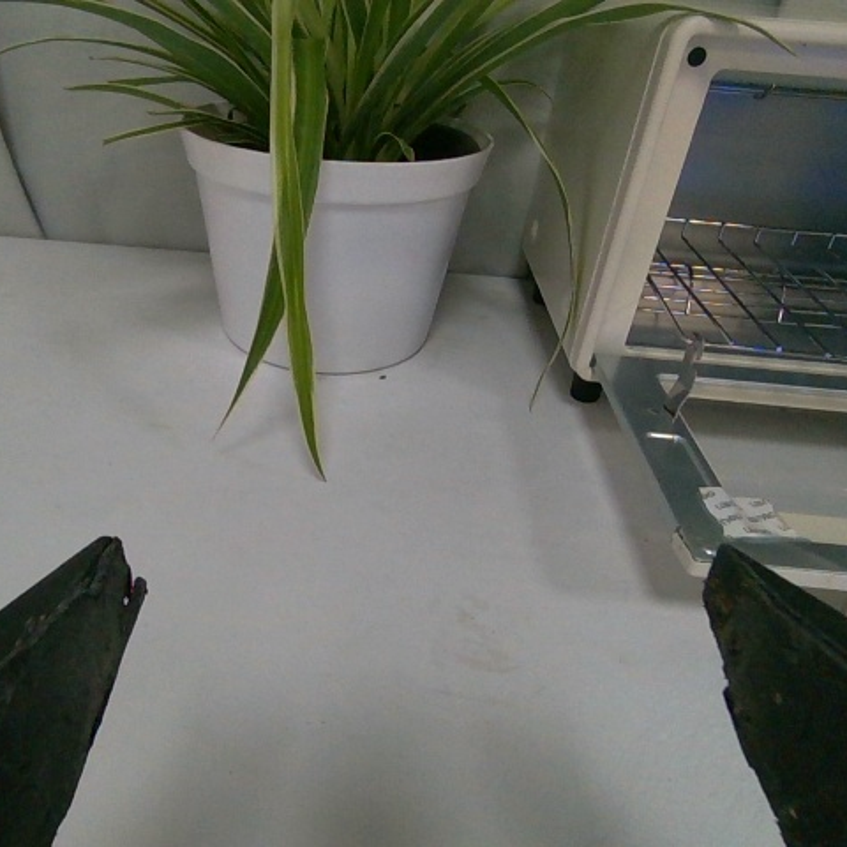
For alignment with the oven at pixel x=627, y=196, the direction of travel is right.
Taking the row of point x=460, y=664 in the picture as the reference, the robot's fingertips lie above it.
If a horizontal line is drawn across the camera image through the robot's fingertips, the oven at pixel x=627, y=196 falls above it.
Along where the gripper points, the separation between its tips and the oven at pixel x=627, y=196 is 26.4 centimeters.
